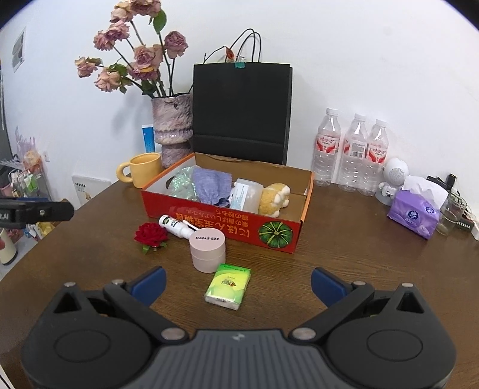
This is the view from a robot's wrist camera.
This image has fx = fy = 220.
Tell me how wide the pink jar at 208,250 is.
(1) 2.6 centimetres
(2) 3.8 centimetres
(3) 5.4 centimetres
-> 3
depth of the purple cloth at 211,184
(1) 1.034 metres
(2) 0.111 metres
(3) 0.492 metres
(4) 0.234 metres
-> 3
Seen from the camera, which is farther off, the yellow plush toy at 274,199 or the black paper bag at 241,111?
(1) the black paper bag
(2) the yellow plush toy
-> 1
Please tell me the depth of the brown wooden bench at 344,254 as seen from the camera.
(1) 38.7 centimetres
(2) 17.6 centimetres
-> 1
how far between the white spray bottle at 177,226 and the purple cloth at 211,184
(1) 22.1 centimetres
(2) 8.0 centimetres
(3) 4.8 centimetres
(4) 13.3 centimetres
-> 4
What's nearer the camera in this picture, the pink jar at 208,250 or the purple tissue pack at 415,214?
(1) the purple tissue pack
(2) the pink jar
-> 2
